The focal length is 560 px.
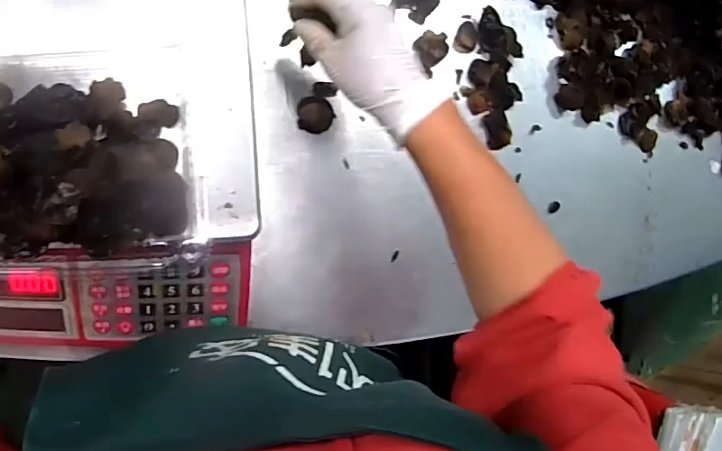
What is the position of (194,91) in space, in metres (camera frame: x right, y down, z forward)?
(-0.110, -0.089, 0.349)

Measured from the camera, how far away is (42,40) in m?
0.318

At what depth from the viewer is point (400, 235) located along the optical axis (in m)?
0.516

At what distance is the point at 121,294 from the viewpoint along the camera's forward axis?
0.377 m

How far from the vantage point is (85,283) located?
1.193 feet

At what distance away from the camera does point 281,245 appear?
471 mm

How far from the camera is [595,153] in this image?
60.5cm

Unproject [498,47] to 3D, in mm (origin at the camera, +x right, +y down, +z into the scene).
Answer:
(148, -170, 534)

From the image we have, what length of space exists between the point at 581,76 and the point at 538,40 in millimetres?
64

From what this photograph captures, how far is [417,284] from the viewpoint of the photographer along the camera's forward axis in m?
0.523

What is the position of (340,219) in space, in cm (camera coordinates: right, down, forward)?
(-1.9, -0.6, 49.1)

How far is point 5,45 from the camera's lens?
1.010 feet

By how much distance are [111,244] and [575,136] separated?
1.638ft

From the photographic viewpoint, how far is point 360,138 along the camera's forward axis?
507 millimetres
